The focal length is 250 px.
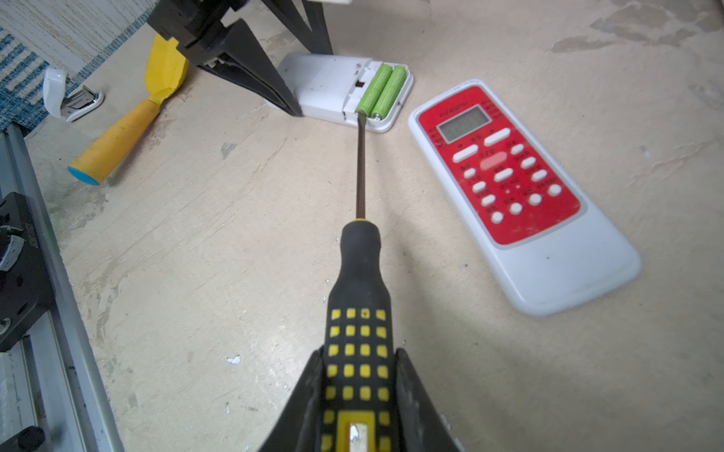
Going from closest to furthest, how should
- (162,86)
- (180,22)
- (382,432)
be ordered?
(382,432), (180,22), (162,86)

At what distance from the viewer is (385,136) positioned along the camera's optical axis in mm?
189

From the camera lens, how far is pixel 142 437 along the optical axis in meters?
0.157

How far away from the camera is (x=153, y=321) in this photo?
18.7 cm

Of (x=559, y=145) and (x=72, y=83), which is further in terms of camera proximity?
(x=72, y=83)

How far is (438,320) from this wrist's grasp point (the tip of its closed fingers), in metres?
0.058

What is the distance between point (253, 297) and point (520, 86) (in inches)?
8.77

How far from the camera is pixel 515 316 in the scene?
0.125 meters

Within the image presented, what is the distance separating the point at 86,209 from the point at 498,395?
387 millimetres

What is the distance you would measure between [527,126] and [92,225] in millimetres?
386

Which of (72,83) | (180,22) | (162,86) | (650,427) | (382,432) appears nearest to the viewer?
(382,432)

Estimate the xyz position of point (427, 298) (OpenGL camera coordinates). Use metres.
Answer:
(0.038, -0.039, -0.139)

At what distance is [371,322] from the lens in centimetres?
8.0

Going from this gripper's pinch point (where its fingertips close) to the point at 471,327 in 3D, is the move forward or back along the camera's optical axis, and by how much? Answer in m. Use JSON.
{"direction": "forward", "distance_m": 0.034}

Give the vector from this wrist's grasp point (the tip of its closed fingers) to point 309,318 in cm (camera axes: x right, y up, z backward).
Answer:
(-2.8, -0.3, -6.0)

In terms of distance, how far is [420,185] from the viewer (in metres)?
0.166

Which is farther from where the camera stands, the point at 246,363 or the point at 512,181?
the point at 246,363

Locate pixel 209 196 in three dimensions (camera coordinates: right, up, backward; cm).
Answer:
(-12.8, 2.1, -21.9)

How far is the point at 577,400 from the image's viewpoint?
0.107 metres

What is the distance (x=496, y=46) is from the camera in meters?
0.190

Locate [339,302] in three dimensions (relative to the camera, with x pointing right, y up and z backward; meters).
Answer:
(-0.006, -0.025, -0.085)

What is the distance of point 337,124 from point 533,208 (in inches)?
5.82

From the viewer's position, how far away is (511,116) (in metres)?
0.146

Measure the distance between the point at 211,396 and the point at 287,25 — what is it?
265mm

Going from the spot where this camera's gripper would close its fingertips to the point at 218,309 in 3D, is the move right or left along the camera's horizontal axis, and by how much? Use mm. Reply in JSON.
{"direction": "left", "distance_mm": 94}

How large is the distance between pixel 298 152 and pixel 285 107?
3.8cm
